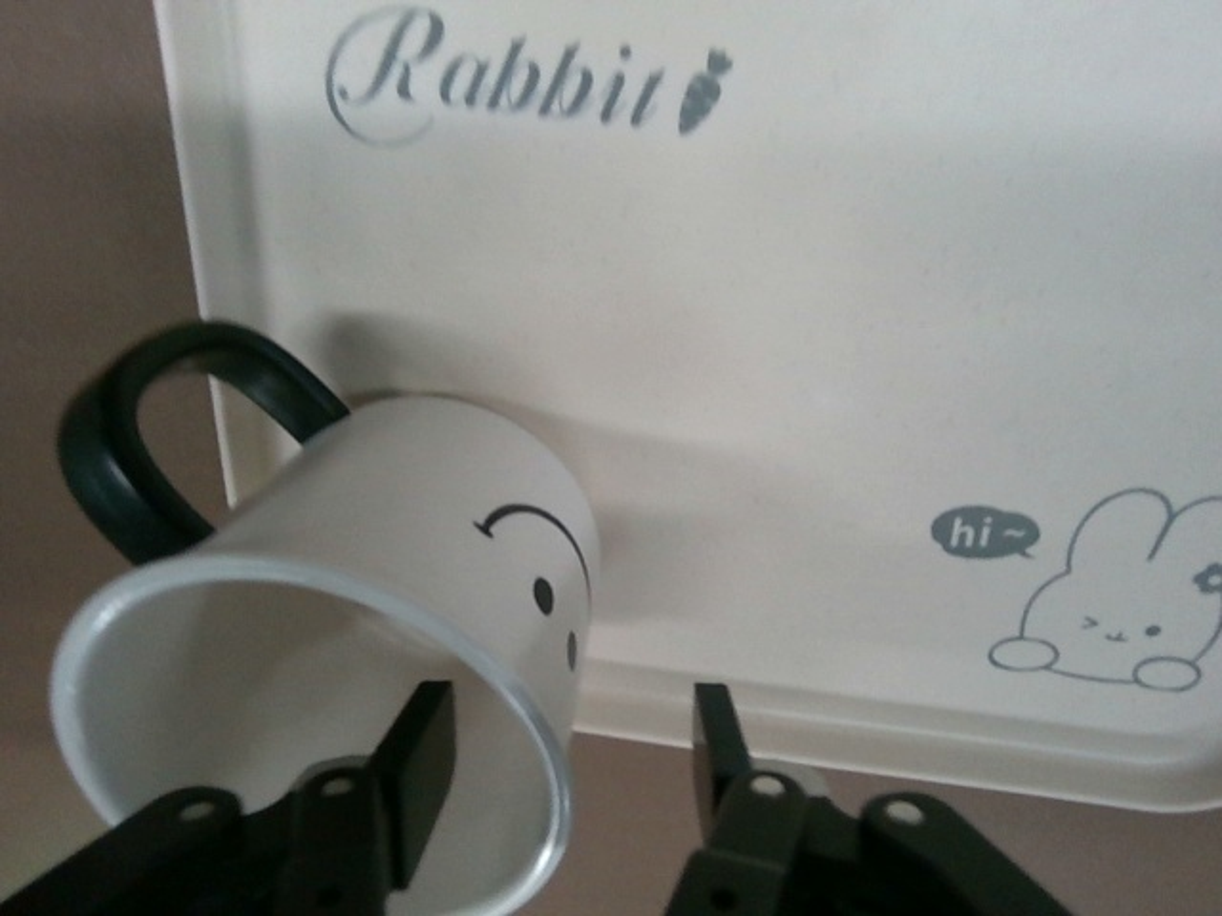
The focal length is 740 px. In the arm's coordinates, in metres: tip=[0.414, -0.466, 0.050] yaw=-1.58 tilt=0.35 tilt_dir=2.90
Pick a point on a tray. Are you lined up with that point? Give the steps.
Tray: at (846, 285)
Where the gripper would land: (570, 746)
Offset right in the picture ≈ 0.061 m
Offset up in the picture ≈ 0.091 m
Picture right, in the arm's axes = (cos(yaw), sin(yaw)) = (cos(-1.58), sin(-1.58)) = (-0.009, -1.000)
Picture up, in the arm's axes = (-sin(yaw), cos(yaw)) = (1.000, -0.009)
Move = offset right * picture right + offset up * picture up = 0.061 * (-0.009, -1.000) + 0.091 * (1.000, -0.009) = (0.090, -0.062) m
New position = tip + move = (0.414, -0.466) + (0.090, -0.062) = (0.504, -0.528) m
Length of the move = sqrt(0.090^2 + (-0.062)^2) = 0.109 m
Lined up (within 0.02 m)? 0.109 >= 0.02, so no
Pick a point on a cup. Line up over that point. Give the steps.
Cup: at (422, 544)
Where the gripper would land: (570, 746)
Offset right in the picture ≈ -0.021 m
Offset up in the picture ≈ 0.060 m
Picture right, in the arm's axes = (cos(yaw), sin(yaw)) = (cos(-1.58), sin(-1.58)) = (-0.009, -1.000)
Picture up, in the arm's axes = (-sin(yaw), cos(yaw)) = (1.000, -0.009)
Move = offset right * picture right + offset up * picture up = -0.021 * (-0.009, -1.000) + 0.060 * (1.000, -0.009) = (0.060, 0.020) m
New position = tip + move = (0.414, -0.466) + (0.060, 0.020) = (0.474, -0.446) m
Length of the move = sqrt(0.060^2 + 0.020^2) = 0.063 m
Lined up already (within 0.02 m)? 0.063 >= 0.02, so no
